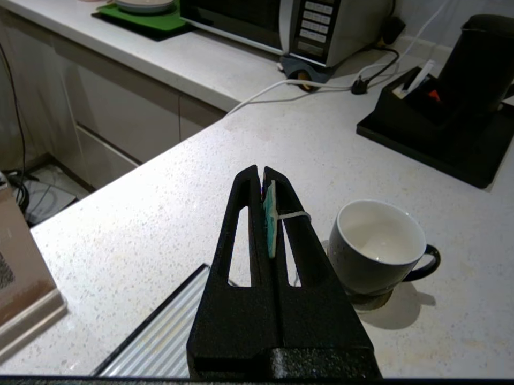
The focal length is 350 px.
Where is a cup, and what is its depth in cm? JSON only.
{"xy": [378, 246], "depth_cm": 40.6}
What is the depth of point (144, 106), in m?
1.015
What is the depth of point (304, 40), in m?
0.813
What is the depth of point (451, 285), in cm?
43.6
